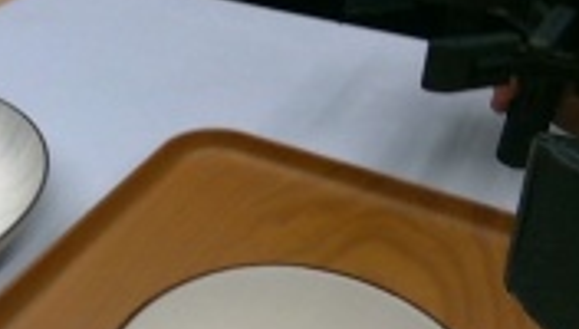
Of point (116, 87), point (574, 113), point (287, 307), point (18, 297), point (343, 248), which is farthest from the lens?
point (116, 87)

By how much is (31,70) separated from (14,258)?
200 millimetres

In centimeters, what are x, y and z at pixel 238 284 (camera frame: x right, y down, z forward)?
(-1.7, 4.0, 23.3)

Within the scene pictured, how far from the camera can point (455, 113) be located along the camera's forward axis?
48.2cm

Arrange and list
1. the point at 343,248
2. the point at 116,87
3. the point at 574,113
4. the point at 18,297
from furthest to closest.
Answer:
the point at 116,87 → the point at 574,113 → the point at 343,248 → the point at 18,297

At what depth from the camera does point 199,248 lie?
0.34 meters

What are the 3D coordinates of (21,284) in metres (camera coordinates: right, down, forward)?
(-0.114, 0.051, 0.289)

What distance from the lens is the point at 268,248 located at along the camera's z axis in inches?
13.55

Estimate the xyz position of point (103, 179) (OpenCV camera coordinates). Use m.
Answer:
(-0.102, 0.008, 0.380)

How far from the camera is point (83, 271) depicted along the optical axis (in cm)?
31.4

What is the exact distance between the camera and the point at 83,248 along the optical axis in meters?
0.32

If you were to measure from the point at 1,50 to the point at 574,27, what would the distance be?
36.8 cm

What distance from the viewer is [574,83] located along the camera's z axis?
1.112 feet

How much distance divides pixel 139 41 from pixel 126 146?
147mm

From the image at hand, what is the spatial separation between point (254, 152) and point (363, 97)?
11.3cm

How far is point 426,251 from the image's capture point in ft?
1.17

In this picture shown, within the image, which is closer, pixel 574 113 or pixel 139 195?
pixel 139 195

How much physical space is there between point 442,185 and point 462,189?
1.0 cm

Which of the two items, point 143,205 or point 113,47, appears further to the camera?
point 113,47

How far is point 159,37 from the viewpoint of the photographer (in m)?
0.54

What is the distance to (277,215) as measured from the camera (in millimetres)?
367

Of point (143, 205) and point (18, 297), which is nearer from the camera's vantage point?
point (18, 297)

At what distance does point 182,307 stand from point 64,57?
328mm
